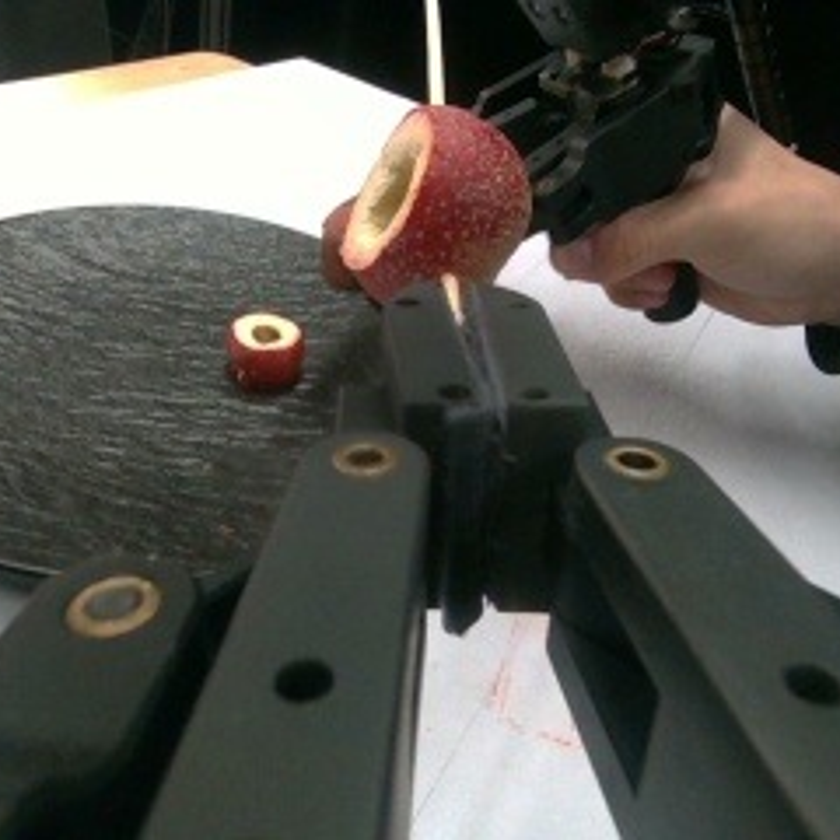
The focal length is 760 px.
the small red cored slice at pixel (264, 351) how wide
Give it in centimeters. 2.6 cm
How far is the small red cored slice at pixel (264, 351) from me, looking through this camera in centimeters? 26.6 cm
